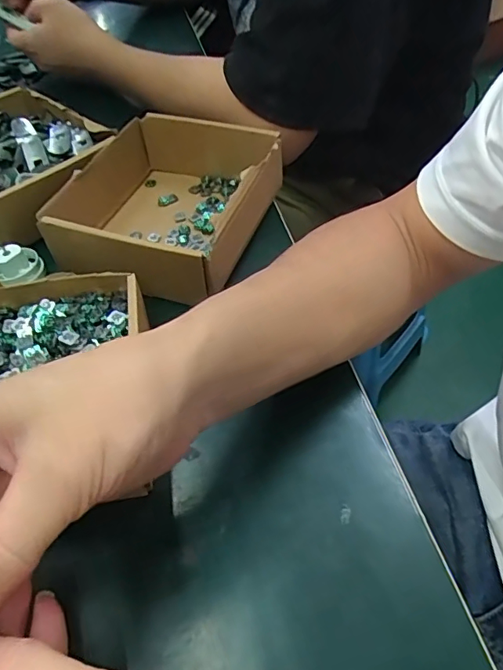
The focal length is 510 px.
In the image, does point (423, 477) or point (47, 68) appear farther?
point (47, 68)

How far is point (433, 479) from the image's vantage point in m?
0.446

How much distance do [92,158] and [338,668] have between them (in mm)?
395

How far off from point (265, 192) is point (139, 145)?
0.139m

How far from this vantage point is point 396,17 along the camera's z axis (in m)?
0.482

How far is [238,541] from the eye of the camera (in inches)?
10.74

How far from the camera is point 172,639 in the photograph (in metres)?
0.243

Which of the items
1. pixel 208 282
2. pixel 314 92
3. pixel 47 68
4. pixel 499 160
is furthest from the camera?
pixel 47 68

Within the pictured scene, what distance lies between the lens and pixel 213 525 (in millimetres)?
280

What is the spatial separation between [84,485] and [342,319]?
0.174 m

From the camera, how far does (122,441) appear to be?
0.180 meters

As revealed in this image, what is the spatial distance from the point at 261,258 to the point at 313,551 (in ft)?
0.810

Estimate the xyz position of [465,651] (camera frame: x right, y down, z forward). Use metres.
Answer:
(0.097, 0.144, 0.231)

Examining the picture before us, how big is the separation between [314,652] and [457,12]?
0.640m

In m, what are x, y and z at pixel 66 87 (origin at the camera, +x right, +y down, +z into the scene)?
(-0.224, -0.300, 0.616)

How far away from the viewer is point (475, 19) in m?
0.603

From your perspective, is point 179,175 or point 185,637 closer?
point 185,637

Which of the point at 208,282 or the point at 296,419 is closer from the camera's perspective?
the point at 296,419

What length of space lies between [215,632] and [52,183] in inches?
13.72

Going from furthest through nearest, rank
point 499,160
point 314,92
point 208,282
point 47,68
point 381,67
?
point 47,68 > point 381,67 > point 314,92 > point 208,282 > point 499,160

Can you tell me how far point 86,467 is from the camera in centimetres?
17.1

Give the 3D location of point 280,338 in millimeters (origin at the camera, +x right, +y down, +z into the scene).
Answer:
(15, 2, 259)

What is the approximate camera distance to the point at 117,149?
444 mm
